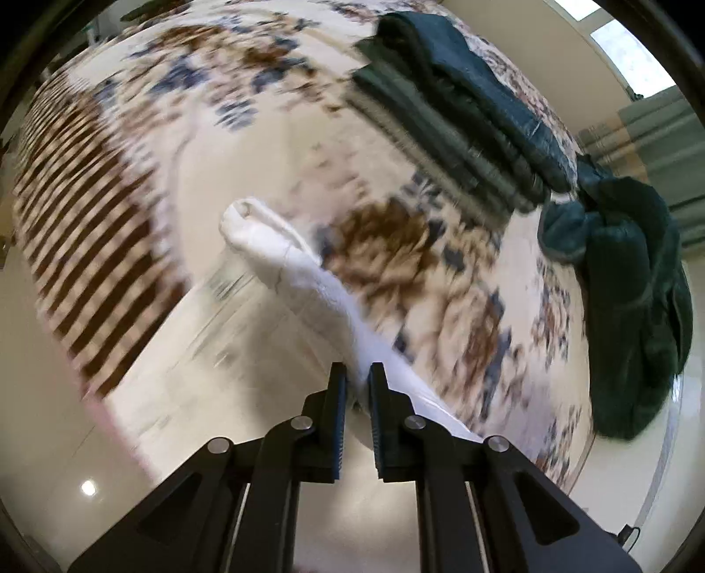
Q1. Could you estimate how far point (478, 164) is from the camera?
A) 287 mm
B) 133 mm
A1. A

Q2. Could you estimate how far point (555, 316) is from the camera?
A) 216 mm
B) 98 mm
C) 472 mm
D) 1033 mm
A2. C

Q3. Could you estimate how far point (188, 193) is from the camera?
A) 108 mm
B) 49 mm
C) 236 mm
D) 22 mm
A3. C

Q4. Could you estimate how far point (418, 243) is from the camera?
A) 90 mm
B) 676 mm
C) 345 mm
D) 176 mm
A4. C

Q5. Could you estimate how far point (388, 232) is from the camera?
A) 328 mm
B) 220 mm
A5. A

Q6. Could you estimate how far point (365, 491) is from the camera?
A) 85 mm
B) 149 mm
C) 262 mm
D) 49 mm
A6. C

